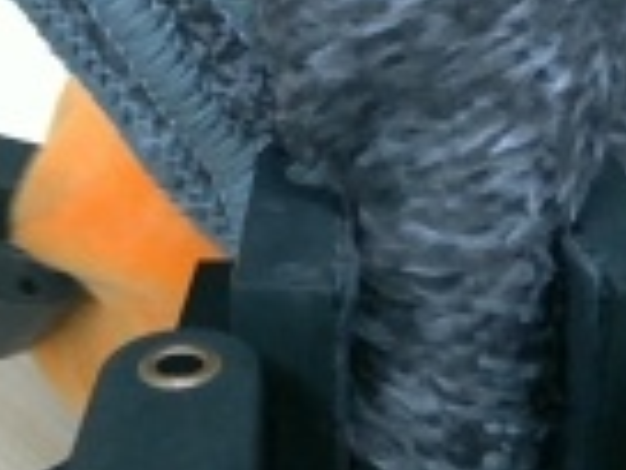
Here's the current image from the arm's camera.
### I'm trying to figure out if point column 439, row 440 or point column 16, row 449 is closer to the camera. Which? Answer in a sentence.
Weighing point column 439, row 440 against point column 16, row 449 for camera distance, the nearer is point column 439, row 440.

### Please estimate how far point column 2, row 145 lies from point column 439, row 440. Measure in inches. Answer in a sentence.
Measured point to point, point column 2, row 145 and point column 439, row 440 are 3.7 inches apart.

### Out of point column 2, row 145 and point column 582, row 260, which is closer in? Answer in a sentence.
Of point column 2, row 145 and point column 582, row 260, nearest the camera position is point column 582, row 260.

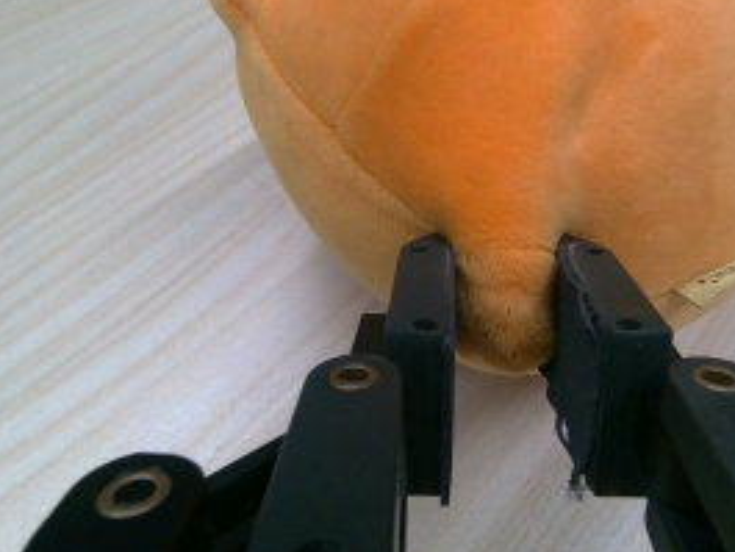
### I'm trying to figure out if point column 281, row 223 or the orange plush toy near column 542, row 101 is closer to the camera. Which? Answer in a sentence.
Weighing point column 281, row 223 against the orange plush toy near column 542, row 101 for camera distance, the nearer is the orange plush toy near column 542, row 101.

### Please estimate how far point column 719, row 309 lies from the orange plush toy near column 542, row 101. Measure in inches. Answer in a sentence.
Measured point to point, point column 719, row 309 and the orange plush toy near column 542, row 101 are 4.4 inches apart.

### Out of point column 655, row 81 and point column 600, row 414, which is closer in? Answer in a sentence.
Of point column 655, row 81 and point column 600, row 414, nearest the camera position is point column 600, row 414.

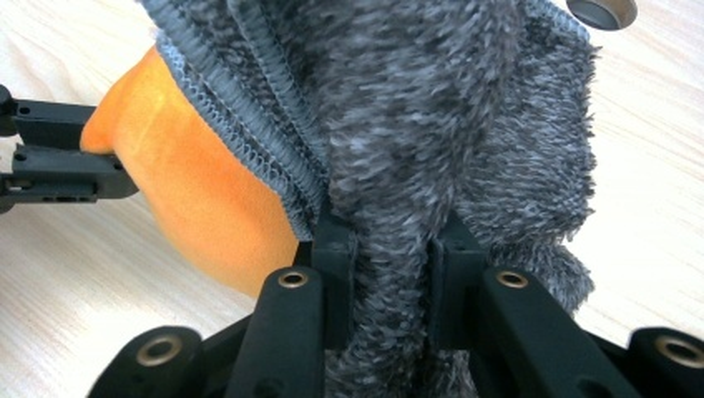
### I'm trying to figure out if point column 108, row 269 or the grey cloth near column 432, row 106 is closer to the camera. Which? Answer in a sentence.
Weighing point column 108, row 269 against the grey cloth near column 432, row 106 for camera distance, the nearer is the grey cloth near column 432, row 106.

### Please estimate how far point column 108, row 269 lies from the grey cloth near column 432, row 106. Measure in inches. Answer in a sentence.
Measured point to point, point column 108, row 269 and the grey cloth near column 432, row 106 are 7.6 inches apart.

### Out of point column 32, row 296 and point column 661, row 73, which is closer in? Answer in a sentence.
Of point column 32, row 296 and point column 661, row 73, nearest the camera position is point column 32, row 296.

